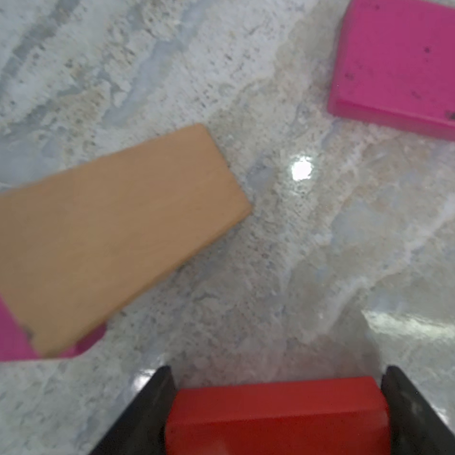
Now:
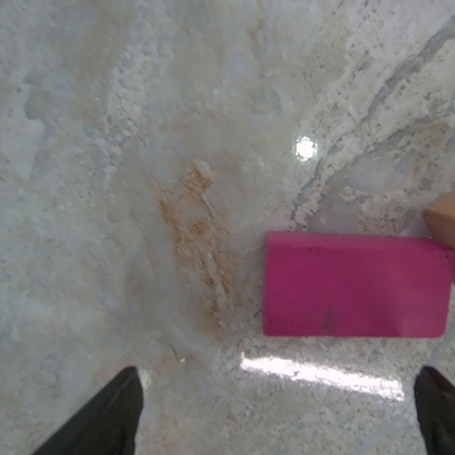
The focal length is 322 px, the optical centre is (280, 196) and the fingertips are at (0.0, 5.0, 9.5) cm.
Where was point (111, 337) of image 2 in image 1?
out of view
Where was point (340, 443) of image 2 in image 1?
out of view
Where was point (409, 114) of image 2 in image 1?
[50, 86]
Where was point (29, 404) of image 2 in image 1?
out of view
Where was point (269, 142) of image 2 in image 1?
out of view
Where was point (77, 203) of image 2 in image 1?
out of view
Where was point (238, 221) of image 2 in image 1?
out of view
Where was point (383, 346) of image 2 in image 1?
[62, 372]
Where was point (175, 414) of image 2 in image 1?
out of view
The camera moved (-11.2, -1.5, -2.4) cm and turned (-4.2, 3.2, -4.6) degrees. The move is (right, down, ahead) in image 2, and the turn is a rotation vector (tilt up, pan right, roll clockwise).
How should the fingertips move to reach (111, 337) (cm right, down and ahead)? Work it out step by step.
In image 1: out of view, so can't triangulate
Estimated depth ≈ 10.9 cm
Right of the camera ≈ -5.7 cm
Down from the camera ≈ 4.5 cm
From the fingertips = (right, down, depth) - fingertips = (-5.7, 4.5, 10.9) - (0.0, 5.0, 9.5) = (-5.7, -0.5, 1.4) cm
Would the fingertips close on that exact spot? no
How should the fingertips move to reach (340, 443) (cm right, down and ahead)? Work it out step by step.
In image 1: out of view, so can't triangulate
Estimated depth ≈ 12.2 cm
Right of the camera ≈ 2.3 cm
Down from the camera ≈ 8.7 cm
From the fingertips = (right, down, depth) - fingertips = (2.3, 8.7, 12.2) - (0.0, 5.0, 9.5) = (2.3, 3.7, 2.7) cm
Would the fingertips close on that exact spot? no
